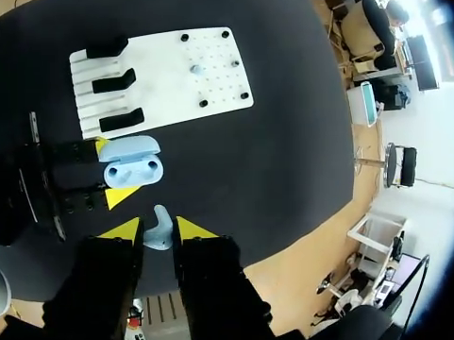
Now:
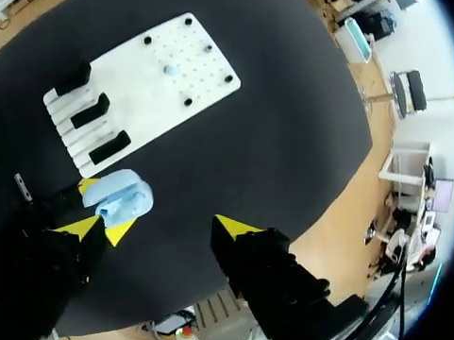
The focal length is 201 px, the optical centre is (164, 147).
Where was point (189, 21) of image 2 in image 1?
[226, 34]
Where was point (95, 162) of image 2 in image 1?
[103, 130]
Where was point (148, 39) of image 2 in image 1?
[186, 37]
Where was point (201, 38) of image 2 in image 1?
[231, 52]
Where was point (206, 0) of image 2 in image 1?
[246, 21]
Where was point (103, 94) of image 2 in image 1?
[131, 70]
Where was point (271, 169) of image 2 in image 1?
[256, 187]
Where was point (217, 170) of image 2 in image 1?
[209, 173]
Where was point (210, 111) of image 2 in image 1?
[220, 118]
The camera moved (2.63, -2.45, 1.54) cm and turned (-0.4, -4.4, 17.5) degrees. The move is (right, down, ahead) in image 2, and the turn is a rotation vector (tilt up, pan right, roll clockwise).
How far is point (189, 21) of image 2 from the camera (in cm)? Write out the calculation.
Match in image 1: (226, 34)
Lens distortion: too large to triangulate
Depth by eye ≈ 28.4 cm
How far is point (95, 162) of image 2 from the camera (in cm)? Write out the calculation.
Match in image 1: (103, 130)
Lens distortion: small
With the camera's turn undone = (103, 130) rotated by (0.4, 4.4, -17.5) degrees = (117, 145)
Disparity in x = 117 − 95 = 22 px
Pixels from centre = 117 − 164 = -47 px
Depth = (focal length × move right − pixels from centre × move ahead) / disparity = (201 × 2.63 − (-47) × 1.54) / 22 = (528.63 − (-72.38)) / 22 = 601.01 / 22 = 27.3 cm
